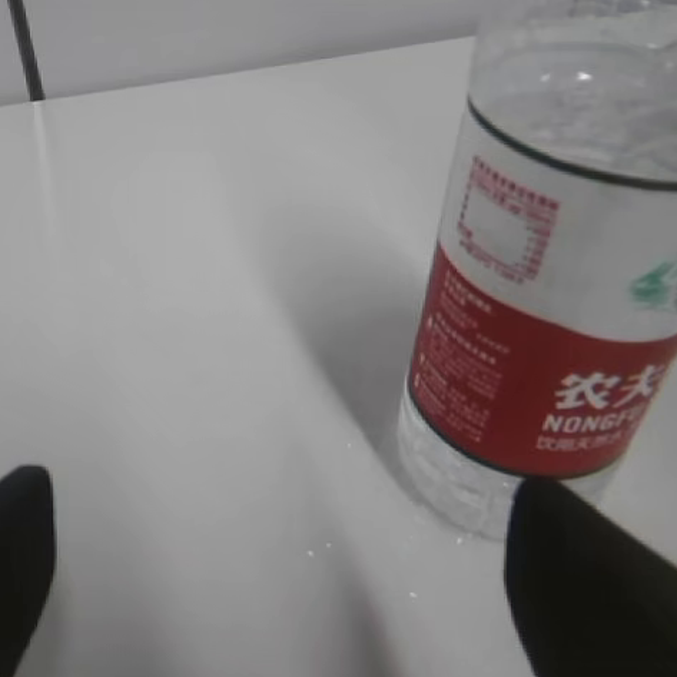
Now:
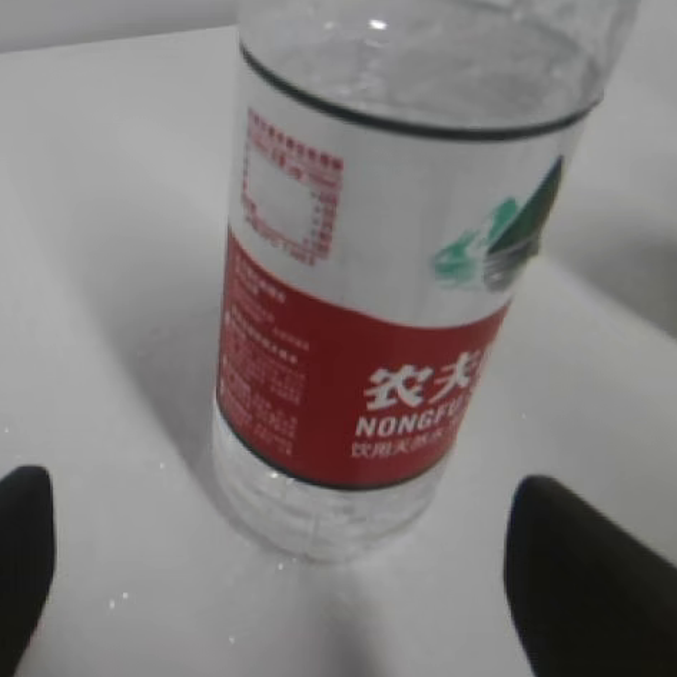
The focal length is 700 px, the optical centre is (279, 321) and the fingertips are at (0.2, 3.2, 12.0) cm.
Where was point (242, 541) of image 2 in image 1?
[422, 515]
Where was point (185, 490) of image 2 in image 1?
[369, 466]
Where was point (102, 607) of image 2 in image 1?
[302, 554]
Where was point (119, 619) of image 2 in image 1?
[315, 565]
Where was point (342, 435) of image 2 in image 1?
[530, 429]
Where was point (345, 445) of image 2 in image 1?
[531, 438]
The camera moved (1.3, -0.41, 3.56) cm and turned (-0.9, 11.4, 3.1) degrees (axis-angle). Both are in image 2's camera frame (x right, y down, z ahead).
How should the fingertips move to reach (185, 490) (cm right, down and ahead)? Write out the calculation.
Same point in image 1: (369, 466)
Lens distortion: small
Without the rotation = (369, 466) rotated by (0.9, -11.4, -3.1) degrees = (236, 452)
Disparity in x = 236 - 185 = 51 px
Pixels from centre = 236 - 279 = -43 px
Depth = (focal length * move right - pixels from centre * move ahead) / disparity = (700 * 1.3 - (-43) * 3.56) / 51 = (910 - (-153.08)) / 51 = 1063.08 / 51 = 20.8 cm
Right of the camera = (x - centre x) * depth / focal length = (185 - 279) * 20.8 / 700 = -2.8 cm
Down from the camera = (y - centre y) * depth / focal length = (490 - 321) * 20.8 / 700 = 5.0 cm
From the fingertips = (right, down, depth) - fingertips = (-2.8, 5.0, 20.8) - (0.2, 3.2, 12.0) = (-3.0, 1.8, 8.8) cm
Between the fingers? no
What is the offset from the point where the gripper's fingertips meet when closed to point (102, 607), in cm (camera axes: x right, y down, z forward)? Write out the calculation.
Same point in image 1: (302, 554)
Lens distortion: small
Without the rotation = (302, 554) rotated by (0.9, -11.4, -3.1) degrees = (174, 547)
Disparity in x = 174 - 102 = 72 px
Pixels from centre = 174 - 279 = -105 px
Depth = (focal length * move right - pixels from centre * move ahead) / disparity = (700 * 1.3 - (-105) * 3.56) / 72 = (910 - (-373.8)) / 72 = 1283.8 / 72 = 17.8 cm
Right of the camera = (x - centre x) * depth / focal length = (102 - 279) * 17.8 / 700 = -4.5 cm
Down from the camera = (y - centre y) * depth / focal length = (607 - 321) * 17.8 / 700 = 7.3 cm
From the fingertips = (right, down, depth) - fingertips = (-4.5, 7.3, 17.8) - (0.2, 3.2, 12.0) = (-4.7, 4.1, 5.8) cm
Between the fingers? no
